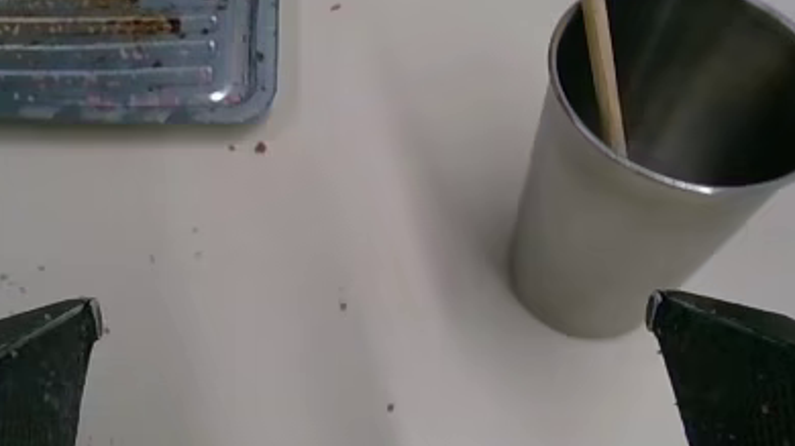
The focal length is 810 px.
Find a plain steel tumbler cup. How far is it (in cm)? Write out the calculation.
Pixel: (728, 92)
Edge pixels: (512, 248), (777, 12)
Size in the image = sqrt((777 - 512)**2 + (248 - 12)**2) = 355 px
Actual size ~ 8.9 cm
Distance = focal length * actual size / size in the image = 810 * 8.9 / 355 = 20.3 cm
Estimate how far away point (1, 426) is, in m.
0.073
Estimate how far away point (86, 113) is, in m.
0.269
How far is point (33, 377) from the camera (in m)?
0.081
